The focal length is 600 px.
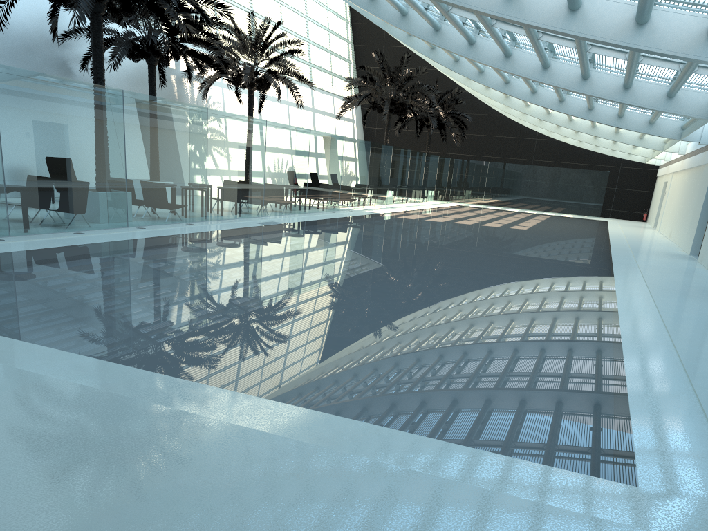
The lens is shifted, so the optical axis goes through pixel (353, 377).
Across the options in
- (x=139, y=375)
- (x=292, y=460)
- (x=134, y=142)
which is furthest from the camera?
(x=134, y=142)

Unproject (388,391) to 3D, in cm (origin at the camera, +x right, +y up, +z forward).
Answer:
(27, -11, 478)

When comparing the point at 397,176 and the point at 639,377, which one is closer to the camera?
the point at 639,377

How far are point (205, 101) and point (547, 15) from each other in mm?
19254

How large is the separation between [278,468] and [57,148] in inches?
390

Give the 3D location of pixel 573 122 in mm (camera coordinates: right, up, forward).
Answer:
(9149, 10654, 25122)

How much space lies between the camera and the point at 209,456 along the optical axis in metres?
3.40

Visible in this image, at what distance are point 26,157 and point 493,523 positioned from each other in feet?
34.4

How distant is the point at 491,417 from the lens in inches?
175

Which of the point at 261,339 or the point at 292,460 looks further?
the point at 261,339

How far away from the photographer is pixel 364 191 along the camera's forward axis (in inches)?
979

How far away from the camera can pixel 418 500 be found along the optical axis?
3136 mm

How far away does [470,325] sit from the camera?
23.4ft

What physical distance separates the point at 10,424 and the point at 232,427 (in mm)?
1288

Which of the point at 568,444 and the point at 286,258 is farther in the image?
the point at 286,258

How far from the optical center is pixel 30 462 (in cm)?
316

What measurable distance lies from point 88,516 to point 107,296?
4762 mm

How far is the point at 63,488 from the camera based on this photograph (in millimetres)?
2957

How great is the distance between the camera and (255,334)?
6003 mm

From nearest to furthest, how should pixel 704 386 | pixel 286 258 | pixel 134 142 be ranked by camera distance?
pixel 704 386, pixel 286 258, pixel 134 142

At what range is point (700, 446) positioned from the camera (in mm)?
4211

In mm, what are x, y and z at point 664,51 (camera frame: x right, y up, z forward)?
(4359, 4575, 8455)

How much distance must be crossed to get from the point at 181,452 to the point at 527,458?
212 cm
